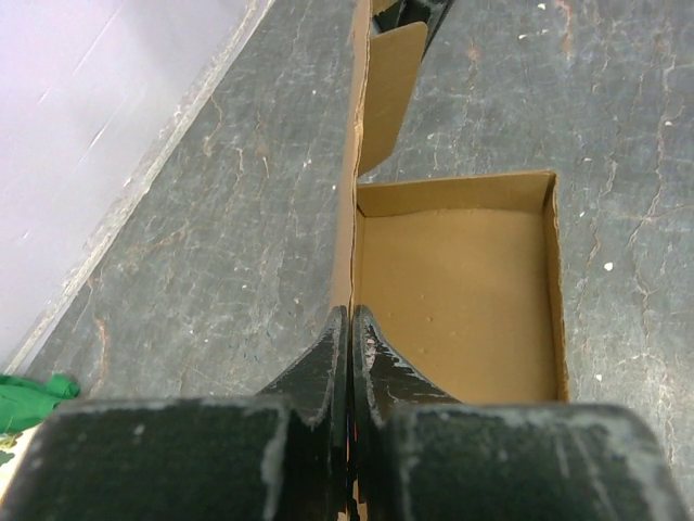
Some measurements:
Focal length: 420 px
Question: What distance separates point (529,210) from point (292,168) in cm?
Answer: Approximately 27.7 centimetres

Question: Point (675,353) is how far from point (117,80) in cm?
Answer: Approximately 63.8 centimetres

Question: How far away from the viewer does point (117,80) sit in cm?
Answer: Approximately 50.4 centimetres

